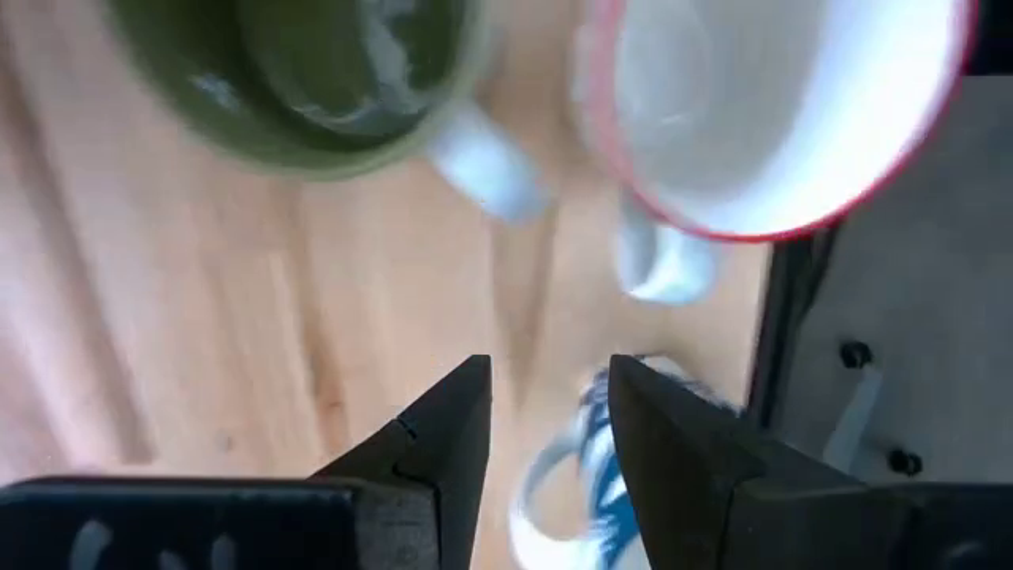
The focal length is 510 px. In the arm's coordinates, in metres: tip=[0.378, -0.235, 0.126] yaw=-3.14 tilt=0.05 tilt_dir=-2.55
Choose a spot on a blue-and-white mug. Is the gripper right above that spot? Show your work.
Blue-and-white mug: at (618, 532)
Spot straight below the gripper: (521, 240)
Error right in the picture ≈ 0.027 m
Error up in the picture ≈ -0.076 m
Picture right, in the arm's axes = (cos(yaw), sin(yaw)) = (cos(-3.14), sin(-3.14)) = (-1.000, -0.002)
Picture up, in the arm's axes = (-sin(yaw), cos(yaw)) = (0.002, -1.000)
Move = error right × picture right + error up × picture up = 0.027 × (-1.000, -0.002) + (-0.076) × (0.002, -1.000) = (-0.027, 0.076) m
Target = tip + move = (0.378, -0.235) + (-0.027, 0.076) = (0.351, -0.159) m
Length of the move = √((-0.027)² + 0.076²) = 0.081 m
Lined up (within 0.02 m)? 0.081 ≥ 0.02, so no
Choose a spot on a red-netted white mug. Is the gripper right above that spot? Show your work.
Red-netted white mug: at (733, 179)
Spot straight below the gripper: (521, 240)
Error right in the picture ≈ 0.050 m
Error up in the picture ≈ 0.038 m
Picture right, in the arm's axes = (cos(yaw), sin(yaw)) = (cos(-3.14), sin(-3.14)) = (-1.000, -0.002)
Picture up, in the arm's axes = (-sin(yaw), cos(yaw)) = (0.002, -1.000)
Move = error right × picture right + error up × picture up = 0.050 × (-1.000, -0.002) + 0.038 × (0.002, -1.000) = (-0.050, -0.038) m
Target = tip + move = (0.378, -0.235) + (-0.050, -0.038) = (0.328, -0.273) m
Length of the move = √((-0.050)² + (-0.038)²) = 0.063 m
Lined up (within 0.02 m)? 0.063 ≥ 0.02, so no
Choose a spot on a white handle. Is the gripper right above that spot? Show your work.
White handle: at (480, 159)
Spot straight below the gripper: (521, 240)
Error right in the picture ≈ -0.016 m
Error up in the picture ≈ 0.043 m
Picture right, in the arm's axes = (cos(yaw), sin(yaw)) = (cos(-3.14), sin(-3.14)) = (-1.000, -0.002)
Picture up, in the arm's axes = (-sin(yaw), cos(yaw)) = (0.002, -1.000)
Move = error right × picture right + error up × picture up = -0.016 × (-1.000, -0.002) + 0.043 × (0.002, -1.000) = (0.016, -0.043) m
Target = tip + move = (0.378, -0.235) + (0.016, -0.043) = (0.394, -0.278) m
Length of the move = √(0.016² + (-0.043)²) = 0.046 m
Lined up (within 0.02 m)? 0.046 ≥ 0.02, so no
